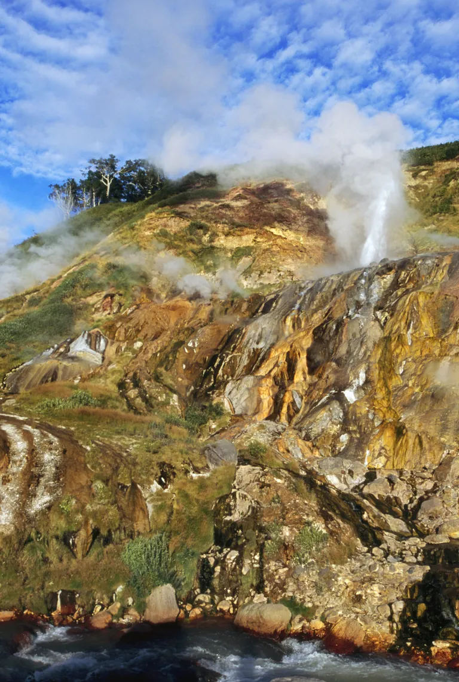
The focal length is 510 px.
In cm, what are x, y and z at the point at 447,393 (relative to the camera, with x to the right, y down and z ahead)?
(643, 153, 1494)

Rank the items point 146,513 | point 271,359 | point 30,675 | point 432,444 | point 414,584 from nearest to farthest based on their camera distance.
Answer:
point 30,675 → point 414,584 → point 146,513 → point 432,444 → point 271,359

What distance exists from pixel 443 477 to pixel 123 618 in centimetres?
847

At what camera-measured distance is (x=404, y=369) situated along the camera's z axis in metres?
16.7

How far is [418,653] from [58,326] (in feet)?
76.3

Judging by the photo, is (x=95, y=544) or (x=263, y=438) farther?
(x=263, y=438)

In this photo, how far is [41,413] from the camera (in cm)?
1579

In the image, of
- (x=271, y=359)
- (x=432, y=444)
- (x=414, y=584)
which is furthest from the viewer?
(x=271, y=359)

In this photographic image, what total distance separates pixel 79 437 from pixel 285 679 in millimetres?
8268

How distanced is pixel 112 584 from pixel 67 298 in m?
22.1

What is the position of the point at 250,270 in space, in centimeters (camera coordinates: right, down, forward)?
(131, -435, 3120)

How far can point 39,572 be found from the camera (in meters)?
9.75

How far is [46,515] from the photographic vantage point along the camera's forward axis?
10.6 m

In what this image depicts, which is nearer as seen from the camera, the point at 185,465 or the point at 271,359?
the point at 185,465

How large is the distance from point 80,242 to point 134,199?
1456cm

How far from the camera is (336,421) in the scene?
52.1ft

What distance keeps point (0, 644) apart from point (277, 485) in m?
6.45

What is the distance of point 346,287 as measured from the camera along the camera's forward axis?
2133 cm

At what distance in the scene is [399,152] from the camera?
38969 millimetres

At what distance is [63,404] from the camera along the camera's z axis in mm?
16531

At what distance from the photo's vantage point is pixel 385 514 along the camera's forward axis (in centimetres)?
1211

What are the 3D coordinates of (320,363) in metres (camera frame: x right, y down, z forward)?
(3.32, 0.83, 18.56)
